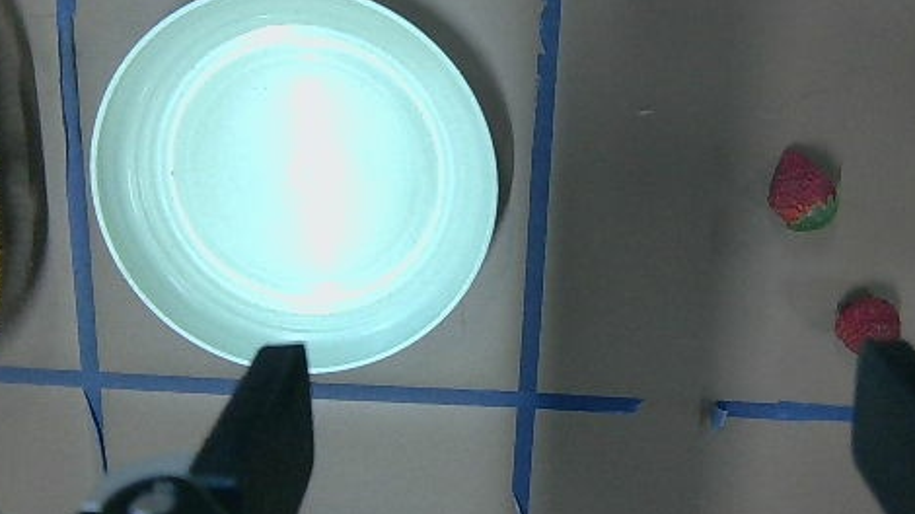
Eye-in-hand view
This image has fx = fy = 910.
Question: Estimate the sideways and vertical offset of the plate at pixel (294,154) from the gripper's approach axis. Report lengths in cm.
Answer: left 13 cm; down 3 cm

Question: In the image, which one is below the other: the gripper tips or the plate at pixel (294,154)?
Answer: the gripper tips

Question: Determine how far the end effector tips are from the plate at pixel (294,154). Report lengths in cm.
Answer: 32 cm

